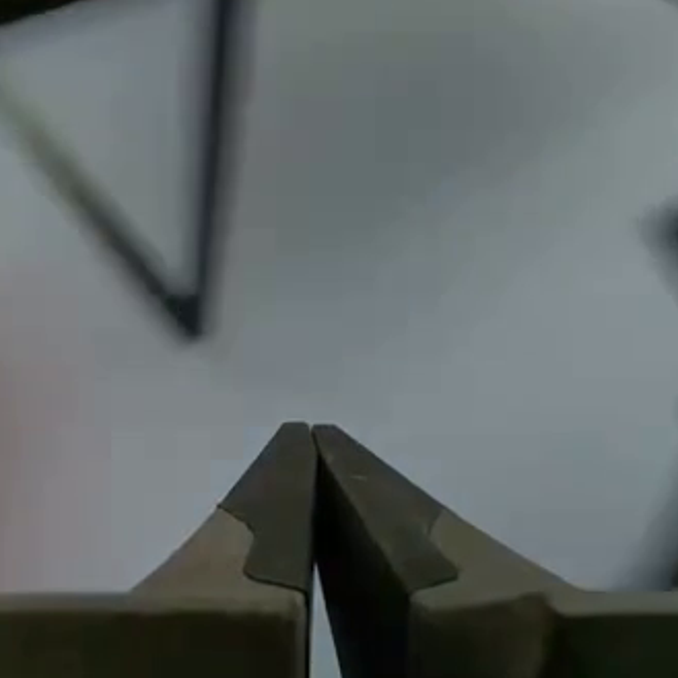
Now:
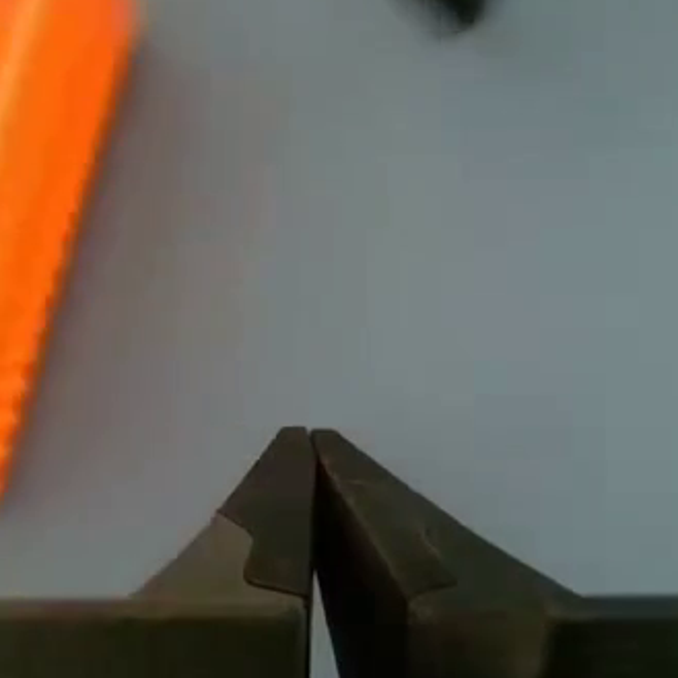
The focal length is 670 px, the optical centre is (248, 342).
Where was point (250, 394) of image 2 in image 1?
hidden
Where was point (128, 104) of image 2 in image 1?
out of view
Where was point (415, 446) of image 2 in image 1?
hidden
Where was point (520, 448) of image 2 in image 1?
hidden
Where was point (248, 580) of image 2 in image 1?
on the gripper
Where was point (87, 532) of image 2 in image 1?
out of view
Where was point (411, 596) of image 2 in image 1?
on the gripper
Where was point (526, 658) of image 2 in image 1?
on the gripper
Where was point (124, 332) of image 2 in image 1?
out of view
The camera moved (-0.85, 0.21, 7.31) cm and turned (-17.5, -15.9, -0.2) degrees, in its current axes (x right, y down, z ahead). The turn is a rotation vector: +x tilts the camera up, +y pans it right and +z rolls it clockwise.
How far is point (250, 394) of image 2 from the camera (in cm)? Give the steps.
Match in image 1: hidden, so can't triangulate
Depth ≈ 14.3 cm
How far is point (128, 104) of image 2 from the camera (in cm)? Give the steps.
Match in image 1: out of view, so can't triangulate
Depth ≈ 16.6 cm
